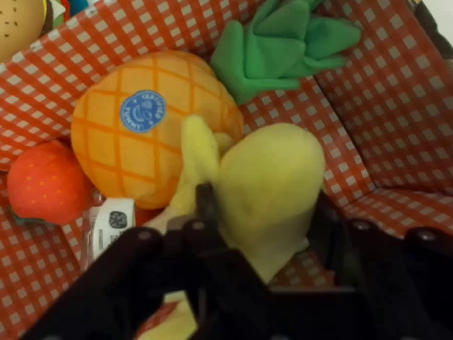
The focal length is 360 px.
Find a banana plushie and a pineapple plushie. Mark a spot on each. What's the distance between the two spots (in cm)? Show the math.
Banana plushie: pixel (263, 172), depth ≈ 14.6 cm
Pineapple plushie: pixel (164, 86), depth ≈ 18.0 cm
Difference in the image plane ≈ 5.9 cm
Depth difference = 18.0 - 14.6 = 3.4 cm
Total distance = √(difference in the image plane² + depth difference²) = √(5.9² + 3.4²) = 6.8 cm
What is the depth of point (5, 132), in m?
0.214
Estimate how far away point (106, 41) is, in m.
0.191
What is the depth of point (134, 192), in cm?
17.9
